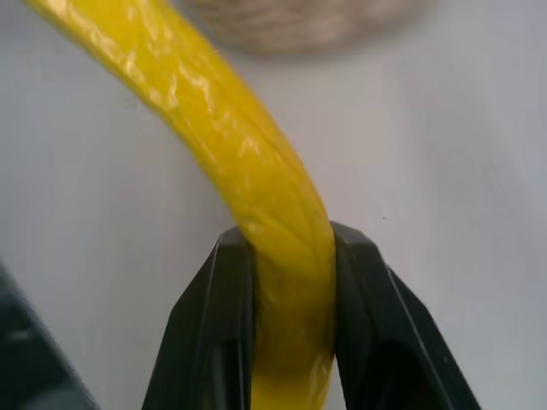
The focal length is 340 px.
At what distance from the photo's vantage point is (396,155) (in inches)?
7.53

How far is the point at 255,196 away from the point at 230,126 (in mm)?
15

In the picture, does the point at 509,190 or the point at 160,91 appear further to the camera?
the point at 509,190

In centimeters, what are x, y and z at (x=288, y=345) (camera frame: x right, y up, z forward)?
(0.4, -3.2, 7.5)

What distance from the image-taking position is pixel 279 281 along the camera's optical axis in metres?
0.071

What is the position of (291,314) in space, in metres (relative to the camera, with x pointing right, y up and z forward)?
(0.005, -0.024, 0.073)

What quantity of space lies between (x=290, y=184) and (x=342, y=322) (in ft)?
0.096

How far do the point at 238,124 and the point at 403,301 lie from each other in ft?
0.150

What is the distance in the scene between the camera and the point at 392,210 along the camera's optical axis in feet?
0.598

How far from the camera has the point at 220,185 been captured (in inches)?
2.70

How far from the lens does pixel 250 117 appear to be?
0.068 meters

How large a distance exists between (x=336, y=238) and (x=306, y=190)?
0.013 meters

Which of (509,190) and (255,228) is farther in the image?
(509,190)

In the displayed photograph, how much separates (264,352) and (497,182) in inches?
6.27

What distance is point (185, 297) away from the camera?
0.061 meters

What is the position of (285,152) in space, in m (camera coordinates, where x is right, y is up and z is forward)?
(0.003, 0.010, 0.070)

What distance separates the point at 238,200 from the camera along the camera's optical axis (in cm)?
6.8

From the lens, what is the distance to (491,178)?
17.4cm

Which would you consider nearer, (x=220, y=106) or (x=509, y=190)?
(x=220, y=106)

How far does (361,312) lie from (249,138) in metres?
0.039

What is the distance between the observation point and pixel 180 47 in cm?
6.5
